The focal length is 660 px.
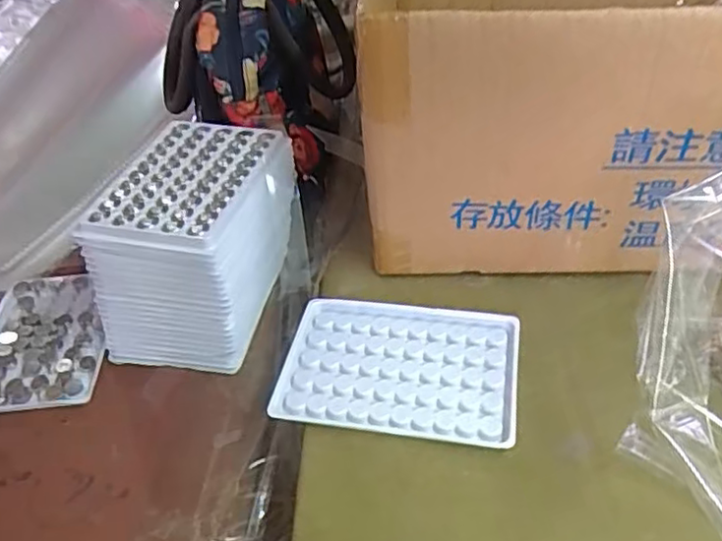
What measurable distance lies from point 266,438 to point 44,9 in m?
0.652

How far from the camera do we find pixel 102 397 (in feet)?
1.438

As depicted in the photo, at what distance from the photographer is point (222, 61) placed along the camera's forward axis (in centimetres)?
45.0

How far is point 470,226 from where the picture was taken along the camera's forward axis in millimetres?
402

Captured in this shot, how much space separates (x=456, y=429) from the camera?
340 millimetres

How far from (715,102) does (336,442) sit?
259mm

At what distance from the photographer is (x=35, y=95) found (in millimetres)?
679

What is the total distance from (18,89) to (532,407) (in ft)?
2.027

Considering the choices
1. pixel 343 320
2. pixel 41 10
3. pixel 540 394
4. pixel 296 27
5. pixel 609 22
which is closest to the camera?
pixel 609 22

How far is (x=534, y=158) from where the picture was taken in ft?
1.199

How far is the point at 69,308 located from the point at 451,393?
0.303m

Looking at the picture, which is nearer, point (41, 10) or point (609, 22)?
point (609, 22)

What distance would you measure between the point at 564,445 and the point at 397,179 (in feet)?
0.558

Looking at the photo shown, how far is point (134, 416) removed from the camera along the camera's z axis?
42.4 cm

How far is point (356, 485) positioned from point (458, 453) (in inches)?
2.11

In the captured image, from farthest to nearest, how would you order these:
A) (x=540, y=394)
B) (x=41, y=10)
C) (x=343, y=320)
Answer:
1. (x=41, y=10)
2. (x=343, y=320)
3. (x=540, y=394)

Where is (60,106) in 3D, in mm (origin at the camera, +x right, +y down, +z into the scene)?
(-304, -166, 668)

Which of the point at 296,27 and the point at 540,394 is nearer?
the point at 540,394

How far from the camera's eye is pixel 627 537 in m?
0.296

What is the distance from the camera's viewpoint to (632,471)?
316 millimetres

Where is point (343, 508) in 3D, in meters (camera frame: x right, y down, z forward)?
(-0.008, 0.114, 0.316)

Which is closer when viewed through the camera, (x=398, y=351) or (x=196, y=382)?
(x=398, y=351)

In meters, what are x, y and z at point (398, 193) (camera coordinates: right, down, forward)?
(0.022, -0.046, 0.390)
